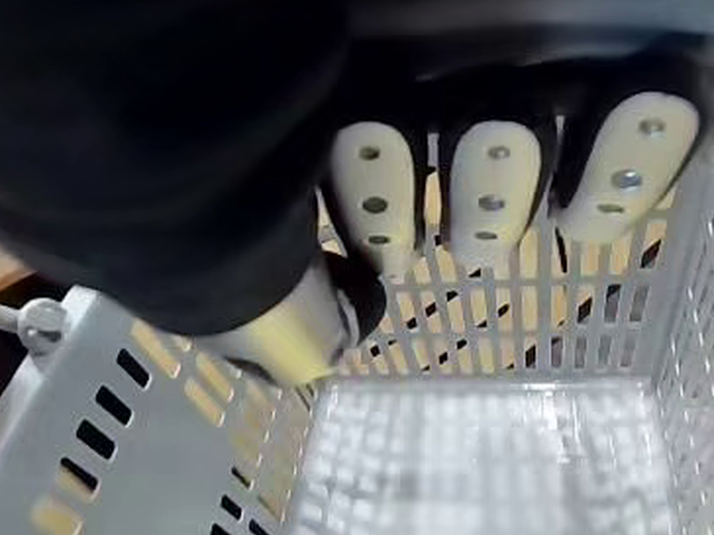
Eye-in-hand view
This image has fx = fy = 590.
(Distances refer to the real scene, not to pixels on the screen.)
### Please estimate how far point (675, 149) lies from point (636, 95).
Approximately 0.5 inches.

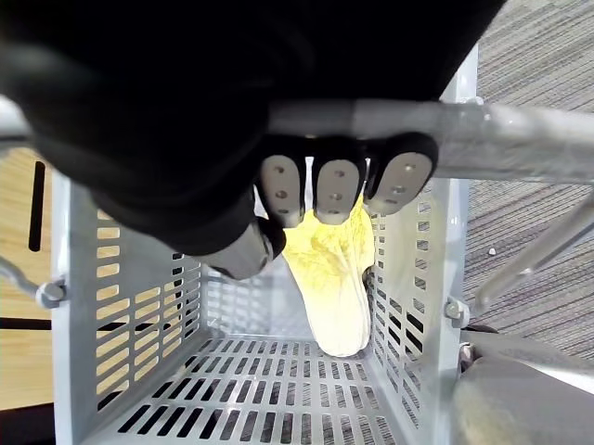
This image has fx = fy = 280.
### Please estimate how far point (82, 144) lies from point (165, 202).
Approximately 0.7 inches.

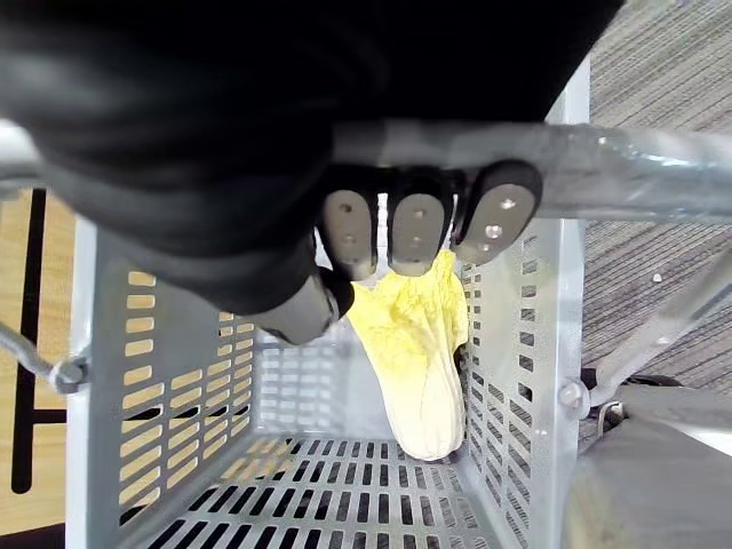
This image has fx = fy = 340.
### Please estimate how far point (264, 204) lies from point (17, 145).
Approximately 2.1 inches.

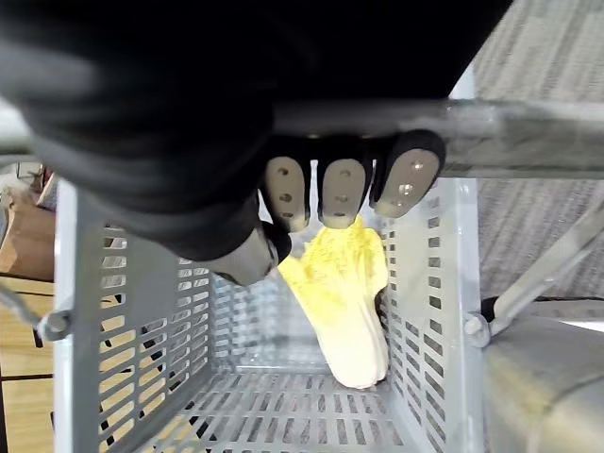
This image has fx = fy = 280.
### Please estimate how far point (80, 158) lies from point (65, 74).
Approximately 0.5 inches.

